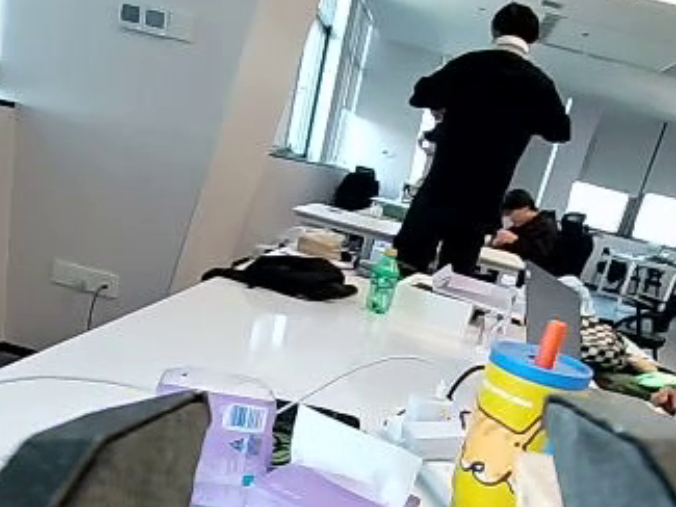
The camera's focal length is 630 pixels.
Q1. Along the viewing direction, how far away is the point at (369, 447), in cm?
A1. 48.7 centimetres

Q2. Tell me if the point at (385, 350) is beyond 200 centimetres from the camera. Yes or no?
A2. no

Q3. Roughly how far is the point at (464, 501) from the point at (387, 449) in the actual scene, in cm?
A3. 8.5 centimetres

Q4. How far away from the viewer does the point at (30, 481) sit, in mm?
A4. 64 millimetres

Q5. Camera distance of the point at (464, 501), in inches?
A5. 19.5 inches

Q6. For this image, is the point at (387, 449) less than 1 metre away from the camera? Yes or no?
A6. yes

